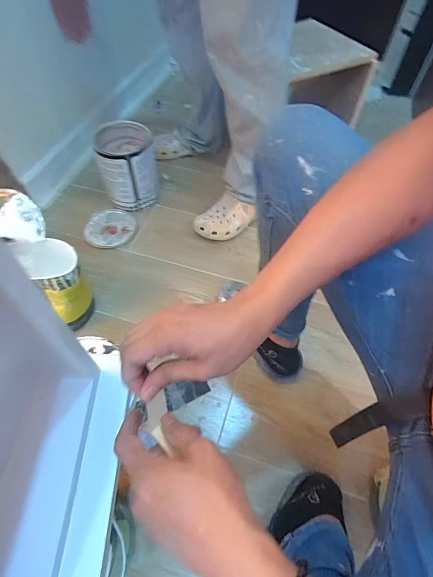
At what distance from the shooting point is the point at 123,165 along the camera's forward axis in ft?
2.83

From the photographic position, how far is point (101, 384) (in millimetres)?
488

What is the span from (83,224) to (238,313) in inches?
32.29

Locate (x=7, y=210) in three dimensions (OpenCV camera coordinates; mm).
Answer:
(-403, -151, 633)

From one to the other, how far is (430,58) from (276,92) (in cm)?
111.3

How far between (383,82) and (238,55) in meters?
1.06

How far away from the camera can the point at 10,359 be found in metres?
0.42

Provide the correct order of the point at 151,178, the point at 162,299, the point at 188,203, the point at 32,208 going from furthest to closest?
the point at 188,203 > the point at 151,178 > the point at 162,299 > the point at 32,208

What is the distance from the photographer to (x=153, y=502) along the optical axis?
24.6 centimetres

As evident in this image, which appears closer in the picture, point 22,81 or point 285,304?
point 285,304

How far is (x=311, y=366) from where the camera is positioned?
2.460ft

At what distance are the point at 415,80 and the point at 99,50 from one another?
129.0 cm

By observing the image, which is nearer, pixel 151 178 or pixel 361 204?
pixel 361 204

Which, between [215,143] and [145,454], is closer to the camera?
[145,454]

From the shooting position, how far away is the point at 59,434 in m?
0.44

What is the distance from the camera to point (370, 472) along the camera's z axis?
62.6 cm

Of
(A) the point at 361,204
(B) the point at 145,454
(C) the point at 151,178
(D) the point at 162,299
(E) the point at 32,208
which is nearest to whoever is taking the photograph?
(B) the point at 145,454

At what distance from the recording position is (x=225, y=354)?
29.5cm

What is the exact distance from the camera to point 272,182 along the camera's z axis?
0.40 meters

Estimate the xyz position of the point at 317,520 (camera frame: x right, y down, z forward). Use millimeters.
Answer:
(143, 329, 464)

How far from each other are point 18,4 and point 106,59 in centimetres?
27.2

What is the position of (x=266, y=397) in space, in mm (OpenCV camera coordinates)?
(108, 237, 712)

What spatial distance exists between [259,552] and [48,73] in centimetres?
151.6
